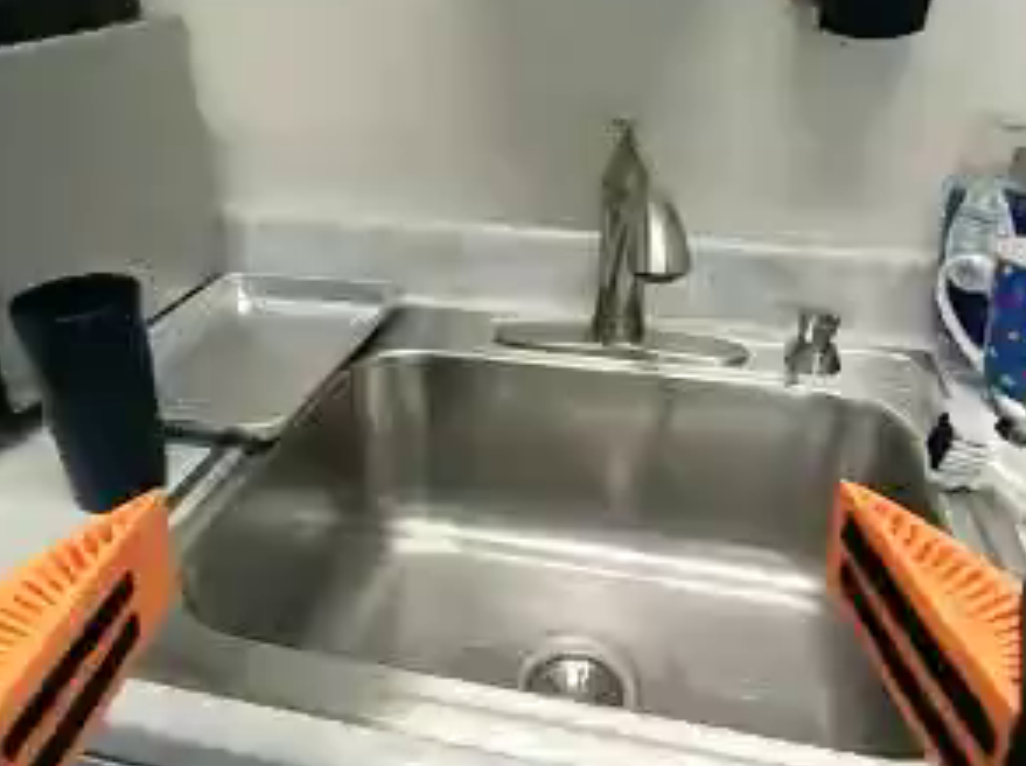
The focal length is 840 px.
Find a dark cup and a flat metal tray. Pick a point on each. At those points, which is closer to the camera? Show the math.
Dark cup: at (92, 396), depth: about 59.9 cm
Flat metal tray: at (257, 355), depth: about 87.4 cm
Comparison: 59.9 < 87.4
Closer: dark cup
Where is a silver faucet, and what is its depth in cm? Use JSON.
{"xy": [639, 250], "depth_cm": 78.2}
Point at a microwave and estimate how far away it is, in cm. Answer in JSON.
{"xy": [57, 201], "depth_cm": 73.6}
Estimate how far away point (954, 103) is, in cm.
81.2
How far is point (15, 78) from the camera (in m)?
0.674
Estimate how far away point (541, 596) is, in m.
0.837
